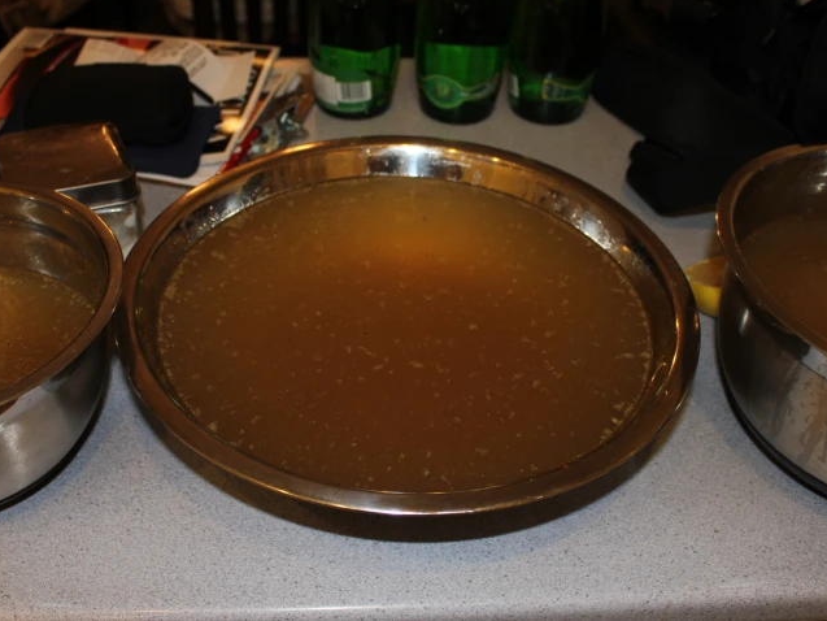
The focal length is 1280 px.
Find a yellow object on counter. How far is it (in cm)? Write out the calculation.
Position in the image: (706, 282)
Edges: (706, 313), (708, 259)
Apparent span = √((708 − 706)² + (313 − 259)²) = 54 px
Real span ≈ 4.1 cm
Distance = focal length × real span ÷ apparent span = 1280 × 4.1 ÷ 54 = 97.2 cm
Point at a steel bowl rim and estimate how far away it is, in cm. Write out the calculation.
Position in the image: (395, 499)
Edges: (120, 354), (696, 348)
Apparent span = √((696 − 120)² + (354 − 348)²) = 576 px
Real span ≈ 36.4 cm
Distance = focal length × real span ÷ apparent span = 1280 × 36.4 ÷ 576 = 80.9 cm
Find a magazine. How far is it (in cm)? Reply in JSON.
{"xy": [75, 46], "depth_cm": 117.1}
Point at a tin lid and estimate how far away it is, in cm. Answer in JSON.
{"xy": [70, 163], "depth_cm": 91.2}
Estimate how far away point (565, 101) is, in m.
1.164
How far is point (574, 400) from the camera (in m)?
0.840
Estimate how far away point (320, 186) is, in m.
1.009
